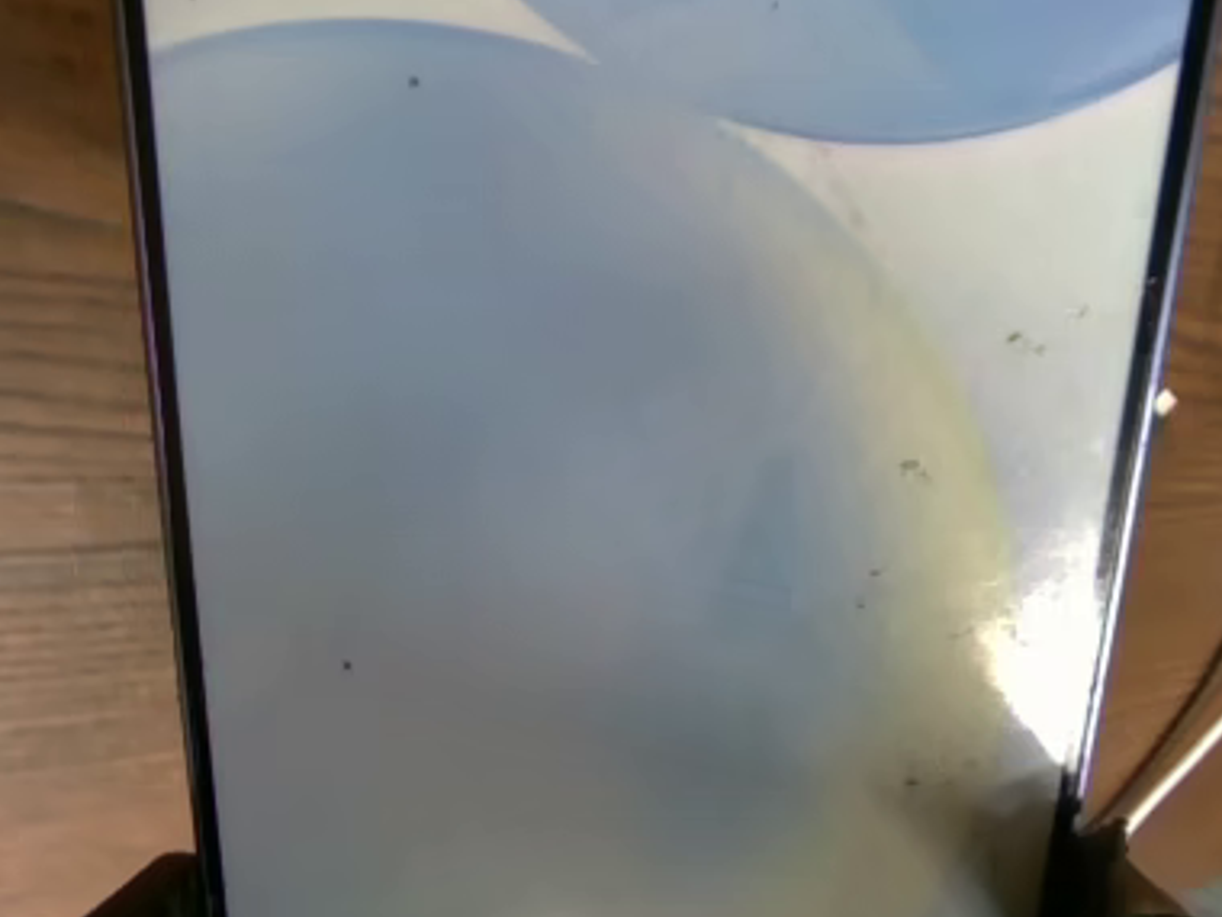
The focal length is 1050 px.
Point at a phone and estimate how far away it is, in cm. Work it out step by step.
Position in the image: (660, 255)
Opposite edges: (168, 540), (1123, 540)
Size in the image = 1123 - 168 = 955 px
Real size ≈ 7.2 cm
Distance from the camera = focal length * real size / size in the image = 1050 * 7.2 / 955 = 7.9 cm
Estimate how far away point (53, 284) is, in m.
0.161
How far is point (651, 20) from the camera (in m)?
0.067
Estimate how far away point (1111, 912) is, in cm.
8.0
